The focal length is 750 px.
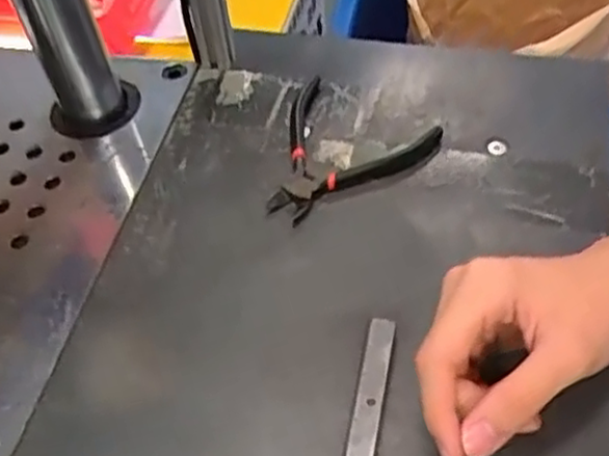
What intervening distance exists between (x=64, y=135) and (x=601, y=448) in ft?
1.29

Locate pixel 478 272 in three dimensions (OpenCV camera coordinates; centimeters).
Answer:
(7.8, 2.0, 33.2)

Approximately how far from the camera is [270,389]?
400 mm

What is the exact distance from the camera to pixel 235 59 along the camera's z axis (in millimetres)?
576

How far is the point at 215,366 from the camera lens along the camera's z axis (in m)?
0.41

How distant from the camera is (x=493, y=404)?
1.026 ft

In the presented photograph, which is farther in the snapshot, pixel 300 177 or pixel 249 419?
pixel 300 177

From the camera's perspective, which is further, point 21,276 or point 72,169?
point 72,169

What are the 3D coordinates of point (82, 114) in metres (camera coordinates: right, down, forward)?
(-0.156, -0.080, 0.545)

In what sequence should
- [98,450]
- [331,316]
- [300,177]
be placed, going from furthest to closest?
1. [300,177]
2. [331,316]
3. [98,450]

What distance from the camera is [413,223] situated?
0.47 metres

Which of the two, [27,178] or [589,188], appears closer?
[589,188]

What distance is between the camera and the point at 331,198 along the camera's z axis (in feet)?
1.57

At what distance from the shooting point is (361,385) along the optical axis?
37.5cm

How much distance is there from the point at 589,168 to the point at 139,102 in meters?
0.32

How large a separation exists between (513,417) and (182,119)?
0.32 meters

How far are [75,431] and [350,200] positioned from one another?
212mm

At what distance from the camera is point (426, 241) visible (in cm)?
45.8

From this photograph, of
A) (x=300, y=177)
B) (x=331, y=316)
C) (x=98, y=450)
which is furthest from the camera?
(x=300, y=177)

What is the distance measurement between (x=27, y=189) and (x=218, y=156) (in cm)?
12.6

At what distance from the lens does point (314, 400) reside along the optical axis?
393mm

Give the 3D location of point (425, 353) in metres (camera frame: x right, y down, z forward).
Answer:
(0.052, 0.054, 0.317)

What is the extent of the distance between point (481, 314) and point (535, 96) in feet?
0.85
